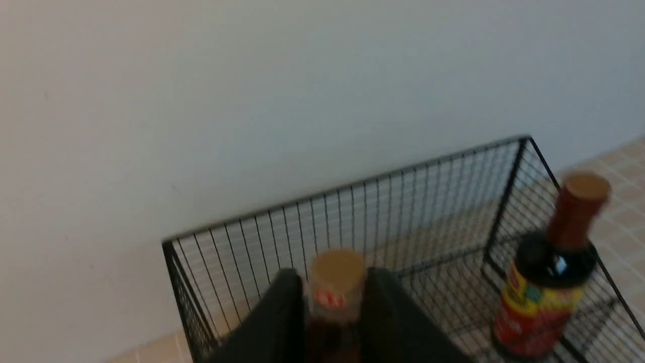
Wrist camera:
Operator: How much distance separates the camera from the point at (124,115), in inches?
Robot: roughly 15.3 inches
Operator: Camera distance of the point at (274,260), in inches?
Robot: roughly 22.8 inches
Operator: I'd like the distance from the camera to the point at (192,325). I need it in inches.
Robot: roughly 15.8 inches
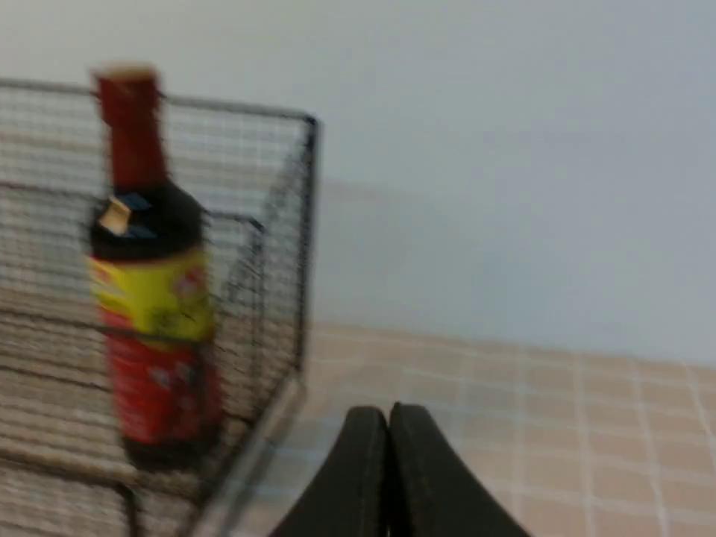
Operator: How much distance separates the camera from the point at (464,417), in inches?
Robot: roughly 22.4 inches
Operator: Camera distance of the point at (119,334), in inches?
Robot: roughly 14.9 inches
Operator: I'd like the distance from the camera to the point at (376,266). I need it in inches.
Robot: roughly 25.4 inches
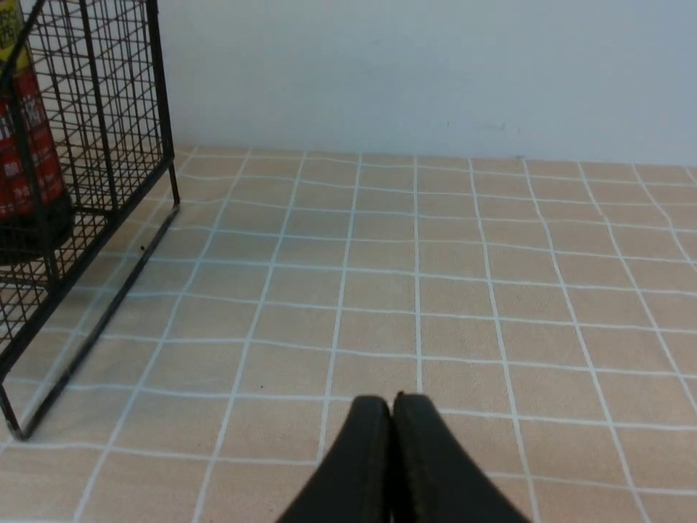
Operator: How much distance separates the camera from the point at (43,478), in inches?
Robot: roughly 12.3 inches
Operator: Camera distance of the point at (334,354), in inches?
Robot: roughly 15.4 inches
Operator: I'd like the distance from the camera to the point at (693,373). I need it in inches.
Robot: roughly 15.2 inches
